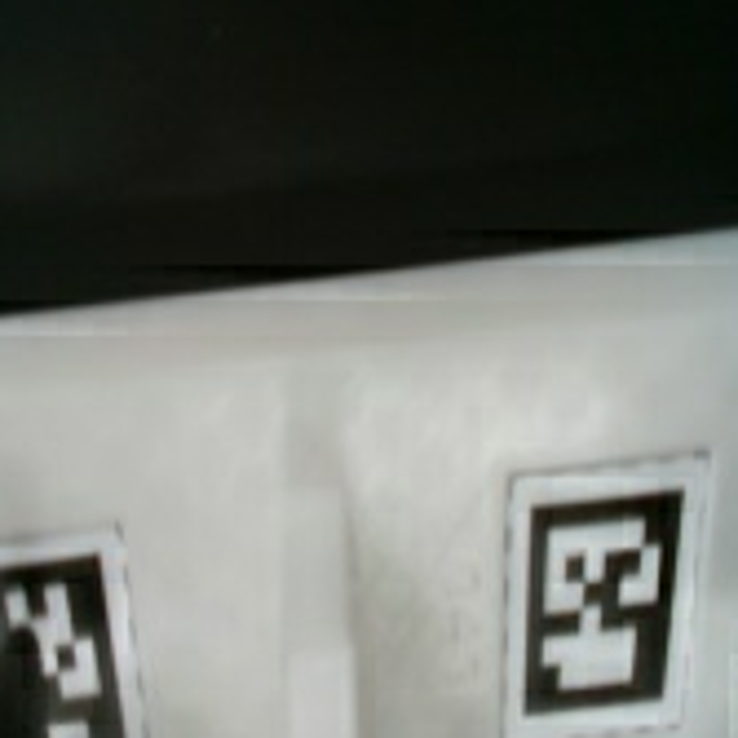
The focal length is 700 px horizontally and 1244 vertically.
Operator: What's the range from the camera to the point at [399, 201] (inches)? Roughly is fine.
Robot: roughly 4 in
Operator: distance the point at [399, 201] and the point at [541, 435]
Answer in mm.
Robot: roughly 25 mm
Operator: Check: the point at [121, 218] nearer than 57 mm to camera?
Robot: no
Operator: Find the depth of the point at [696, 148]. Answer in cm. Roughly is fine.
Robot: roughly 9 cm
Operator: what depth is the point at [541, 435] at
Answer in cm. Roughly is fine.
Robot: roughly 9 cm
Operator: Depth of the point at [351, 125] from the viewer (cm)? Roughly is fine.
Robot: roughly 9 cm
